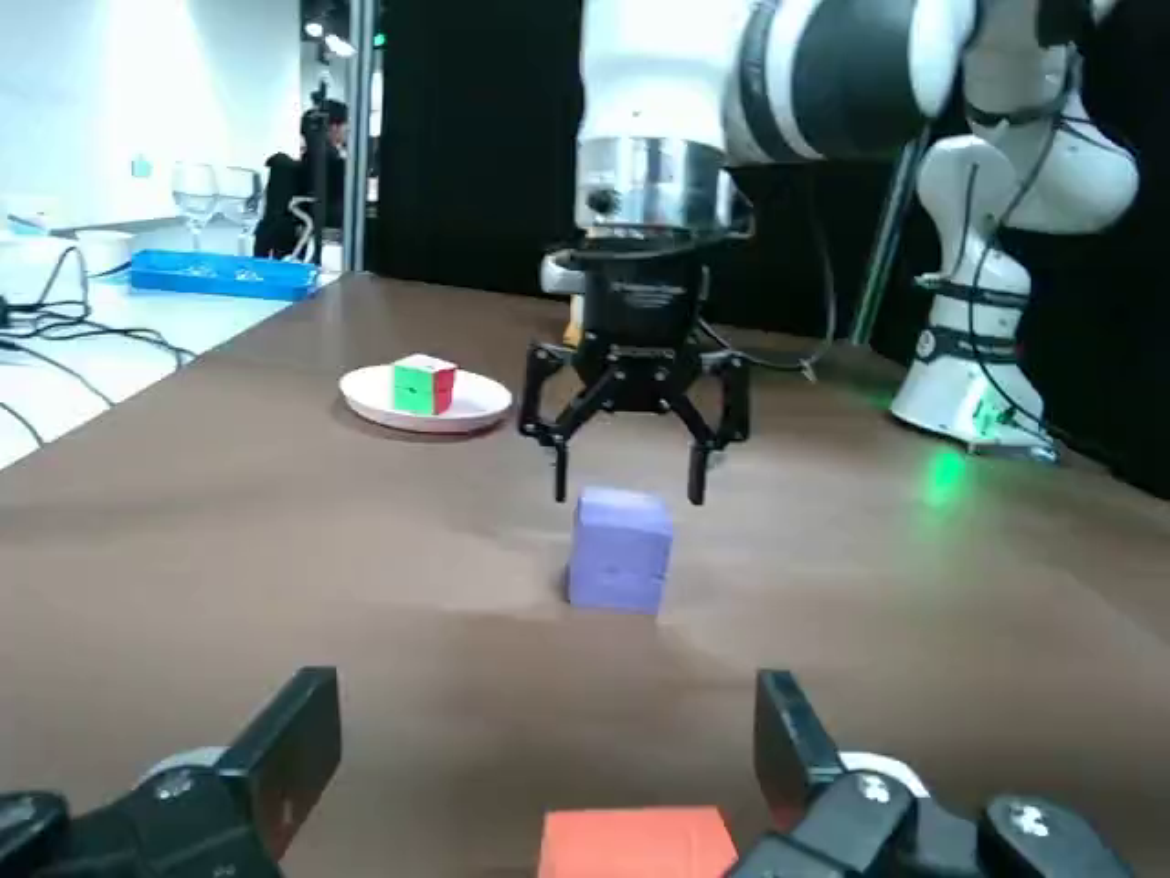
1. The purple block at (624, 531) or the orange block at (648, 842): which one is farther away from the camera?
purple block
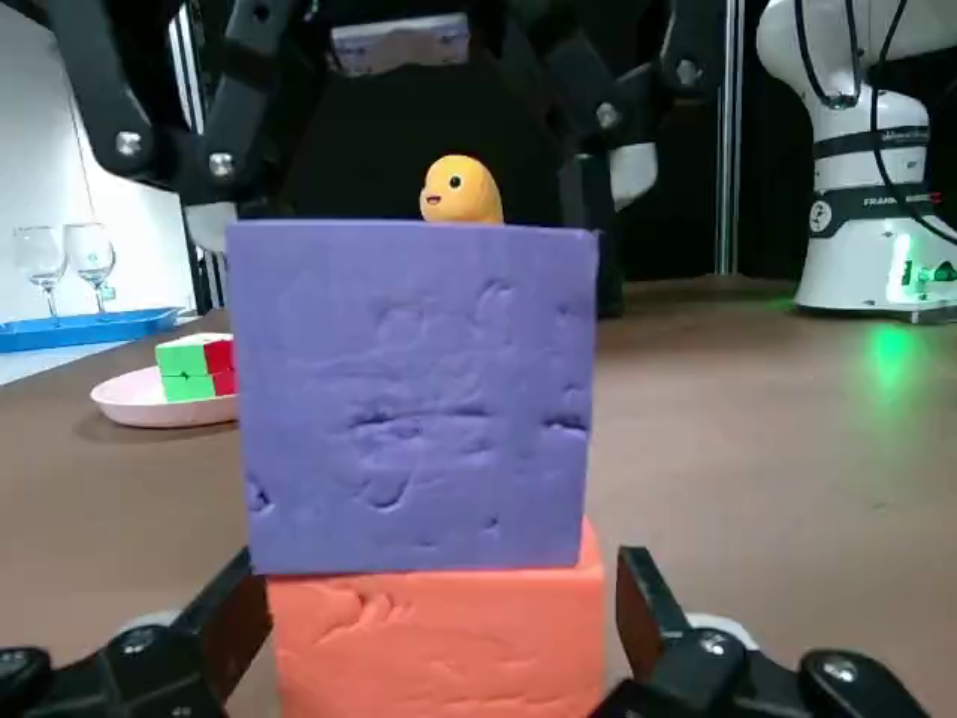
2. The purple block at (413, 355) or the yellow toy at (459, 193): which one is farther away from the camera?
yellow toy
